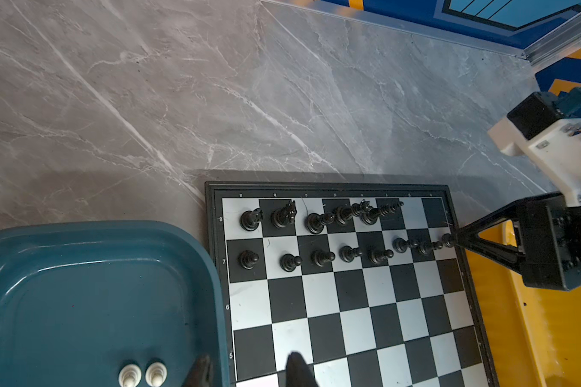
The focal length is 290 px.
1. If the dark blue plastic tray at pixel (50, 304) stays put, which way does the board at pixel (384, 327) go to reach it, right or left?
left
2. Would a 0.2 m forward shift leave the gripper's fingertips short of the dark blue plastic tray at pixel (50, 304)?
No.
